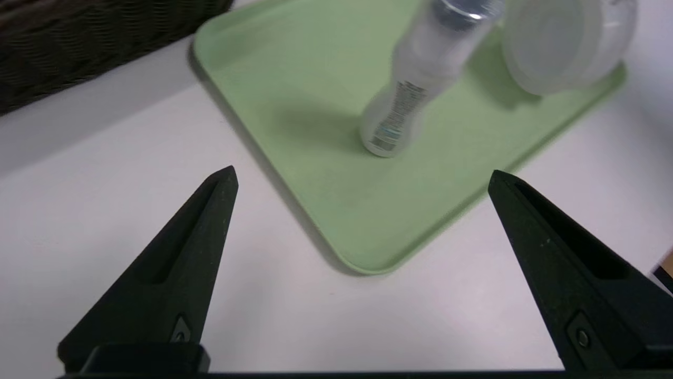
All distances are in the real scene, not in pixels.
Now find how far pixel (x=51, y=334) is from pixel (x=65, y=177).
About 111 mm
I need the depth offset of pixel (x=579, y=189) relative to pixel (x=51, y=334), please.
About 96 mm
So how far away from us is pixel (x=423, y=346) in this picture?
About 250 mm
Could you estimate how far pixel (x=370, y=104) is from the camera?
About 263 mm
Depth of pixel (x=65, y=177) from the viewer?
About 254 mm
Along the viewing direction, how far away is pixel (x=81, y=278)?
About 233 mm
